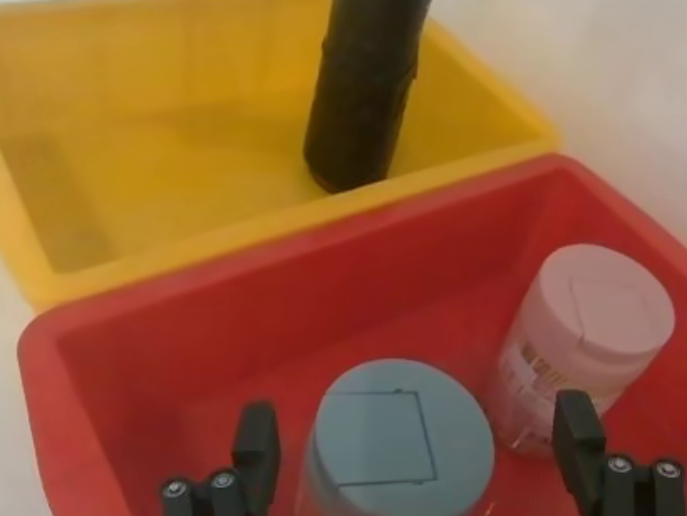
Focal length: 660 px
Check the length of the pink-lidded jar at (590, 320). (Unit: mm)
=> It measures roughly 85mm.
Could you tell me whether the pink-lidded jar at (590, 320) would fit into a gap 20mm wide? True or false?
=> False.
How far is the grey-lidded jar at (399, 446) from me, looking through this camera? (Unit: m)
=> I'd say 0.172m.
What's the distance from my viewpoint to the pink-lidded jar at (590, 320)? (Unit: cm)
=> Its depth is about 21.8cm.
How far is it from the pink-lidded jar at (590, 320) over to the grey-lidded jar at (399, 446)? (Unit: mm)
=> Roughly 84mm.
